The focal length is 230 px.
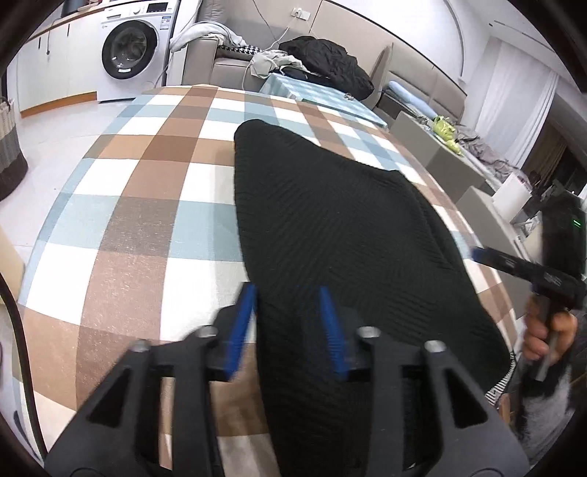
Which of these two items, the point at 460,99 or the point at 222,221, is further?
the point at 460,99

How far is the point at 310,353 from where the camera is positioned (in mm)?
127

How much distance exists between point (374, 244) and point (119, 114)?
48.6 centimetres

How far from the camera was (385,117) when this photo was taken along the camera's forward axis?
2256 mm

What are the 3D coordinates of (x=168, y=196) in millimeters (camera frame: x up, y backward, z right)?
(37, -216, -125)

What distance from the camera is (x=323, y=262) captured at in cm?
18.3

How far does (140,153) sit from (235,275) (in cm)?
22.0

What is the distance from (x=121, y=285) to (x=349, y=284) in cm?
18.6

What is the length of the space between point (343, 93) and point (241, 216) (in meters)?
1.743

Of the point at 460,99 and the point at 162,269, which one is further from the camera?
the point at 460,99

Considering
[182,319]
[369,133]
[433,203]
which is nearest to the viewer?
[182,319]

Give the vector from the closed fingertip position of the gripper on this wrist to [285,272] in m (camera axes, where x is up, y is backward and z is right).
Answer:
(0.004, -0.037, 0.000)

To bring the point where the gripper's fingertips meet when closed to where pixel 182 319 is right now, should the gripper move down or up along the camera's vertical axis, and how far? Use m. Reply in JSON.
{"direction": "down", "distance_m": 0.030}

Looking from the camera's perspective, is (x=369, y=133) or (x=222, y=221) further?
(x=369, y=133)

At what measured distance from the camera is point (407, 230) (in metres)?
0.273

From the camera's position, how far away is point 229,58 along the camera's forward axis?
4.516ft

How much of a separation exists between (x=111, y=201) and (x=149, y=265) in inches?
3.80

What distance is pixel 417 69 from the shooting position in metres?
2.214

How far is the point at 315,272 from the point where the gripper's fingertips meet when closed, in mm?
49

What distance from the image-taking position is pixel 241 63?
1364mm

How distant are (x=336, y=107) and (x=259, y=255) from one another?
1152 millimetres

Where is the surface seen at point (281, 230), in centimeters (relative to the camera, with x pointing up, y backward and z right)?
(0.1, -19.3, -0.5)

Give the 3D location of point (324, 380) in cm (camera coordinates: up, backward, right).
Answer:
(-9.2, -11.7, 2.3)

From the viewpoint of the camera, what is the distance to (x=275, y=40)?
1595 mm

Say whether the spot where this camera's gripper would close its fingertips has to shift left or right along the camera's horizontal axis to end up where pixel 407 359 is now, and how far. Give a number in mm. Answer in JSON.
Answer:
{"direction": "right", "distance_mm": 43}

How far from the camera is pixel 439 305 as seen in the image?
0.611 ft

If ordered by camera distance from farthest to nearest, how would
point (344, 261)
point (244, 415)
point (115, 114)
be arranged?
point (115, 114), point (344, 261), point (244, 415)
